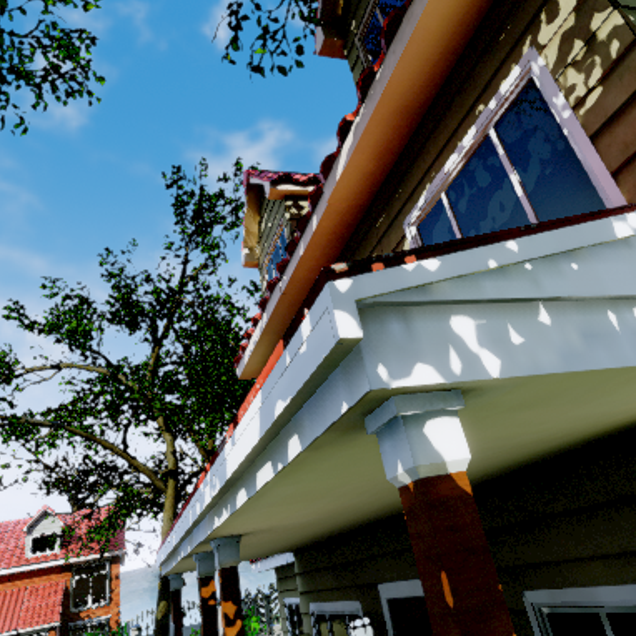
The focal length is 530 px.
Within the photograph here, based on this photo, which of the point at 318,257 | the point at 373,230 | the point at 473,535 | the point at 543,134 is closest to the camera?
the point at 473,535

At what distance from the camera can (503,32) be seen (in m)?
3.54

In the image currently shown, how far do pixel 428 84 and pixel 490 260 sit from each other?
323cm

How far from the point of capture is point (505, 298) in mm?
1525

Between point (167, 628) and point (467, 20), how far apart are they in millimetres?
23044

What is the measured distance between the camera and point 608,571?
3129 millimetres

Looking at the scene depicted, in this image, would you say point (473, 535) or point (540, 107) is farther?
point (540, 107)

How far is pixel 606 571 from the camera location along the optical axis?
3.14m

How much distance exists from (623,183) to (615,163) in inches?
4.8

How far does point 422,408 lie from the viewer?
1383mm

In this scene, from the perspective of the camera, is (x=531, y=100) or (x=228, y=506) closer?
(x=228, y=506)

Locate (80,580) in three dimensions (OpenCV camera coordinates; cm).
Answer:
(-1566, 1699, 3730)

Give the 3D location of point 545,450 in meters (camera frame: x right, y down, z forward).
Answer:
(1.23, 0.70, 3.01)

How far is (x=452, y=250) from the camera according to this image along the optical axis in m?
1.52

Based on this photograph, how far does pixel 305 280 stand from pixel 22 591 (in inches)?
1343

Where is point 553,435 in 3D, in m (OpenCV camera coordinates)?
(1.09, 0.53, 2.55)

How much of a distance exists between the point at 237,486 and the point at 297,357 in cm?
144

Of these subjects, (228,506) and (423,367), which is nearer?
(423,367)

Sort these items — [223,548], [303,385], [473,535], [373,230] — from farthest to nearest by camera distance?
1. [373,230]
2. [223,548]
3. [303,385]
4. [473,535]

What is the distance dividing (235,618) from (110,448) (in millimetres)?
21022

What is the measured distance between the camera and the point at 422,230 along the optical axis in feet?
15.7

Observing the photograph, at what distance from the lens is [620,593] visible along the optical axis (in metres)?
3.06

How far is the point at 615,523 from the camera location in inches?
120
